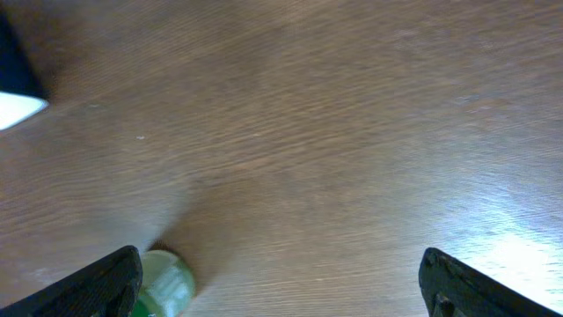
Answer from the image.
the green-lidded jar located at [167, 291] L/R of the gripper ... left
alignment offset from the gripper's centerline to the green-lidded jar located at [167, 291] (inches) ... left by 3.6; down by 5.0
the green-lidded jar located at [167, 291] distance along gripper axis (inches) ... 3.7
